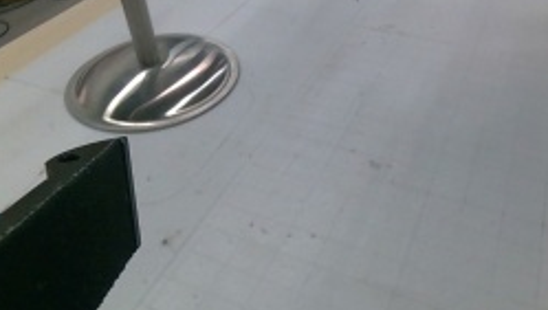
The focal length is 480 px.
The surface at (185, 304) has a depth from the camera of 27 cm.
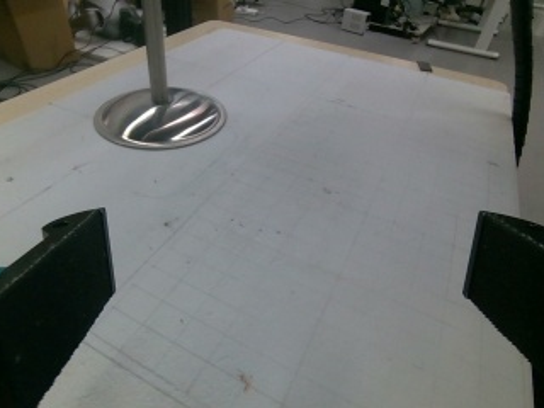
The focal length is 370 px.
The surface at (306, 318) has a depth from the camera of 24 cm.
